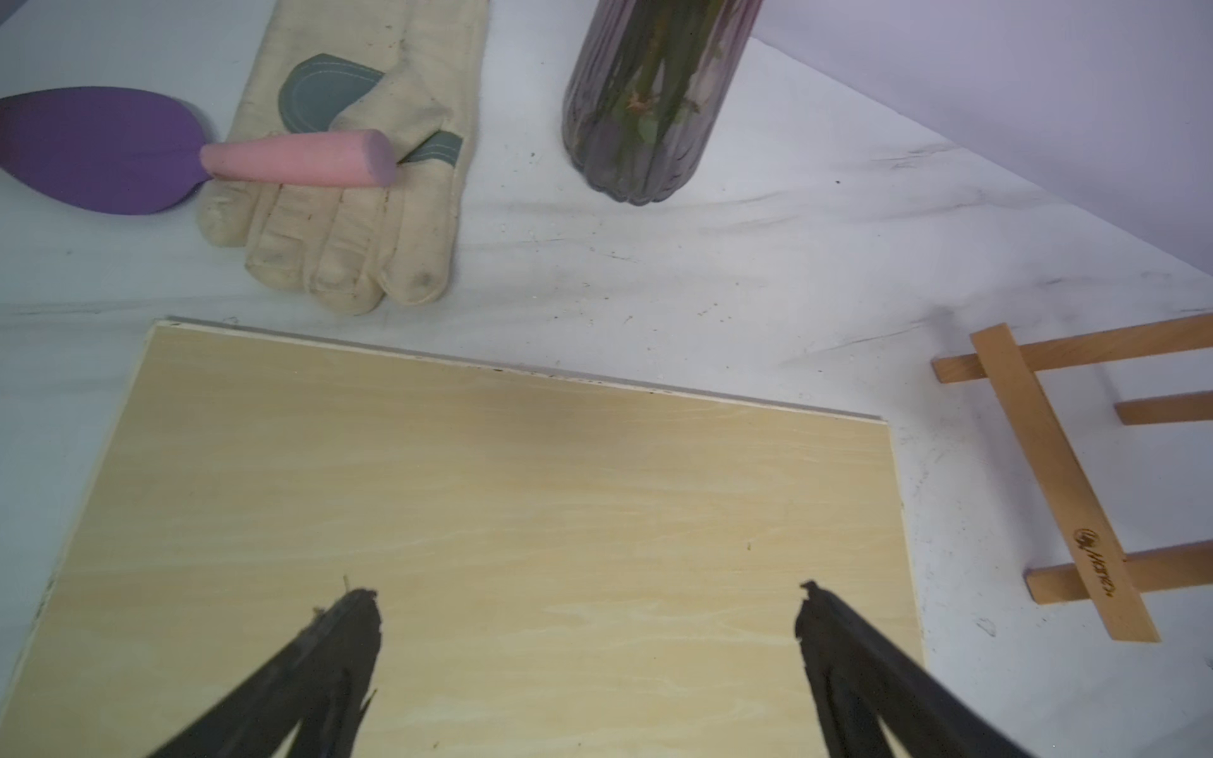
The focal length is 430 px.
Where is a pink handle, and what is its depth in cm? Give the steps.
Location: (326, 159)
Edge pixels: (201, 161), (393, 157)
Span in the image = sqrt((393 - 201)**2 + (161 - 157)**2) = 192 px
Real span ~ 10.1 cm
Depth = focal length * real span / span in the image = 430 * 10.1 / 192 = 22.6 cm
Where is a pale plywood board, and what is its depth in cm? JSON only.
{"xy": [587, 535], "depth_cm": 24.2}
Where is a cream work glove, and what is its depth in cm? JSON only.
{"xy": [360, 64], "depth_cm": 27.7}
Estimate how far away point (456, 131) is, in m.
0.28
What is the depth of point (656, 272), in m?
0.30
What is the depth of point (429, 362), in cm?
24.7
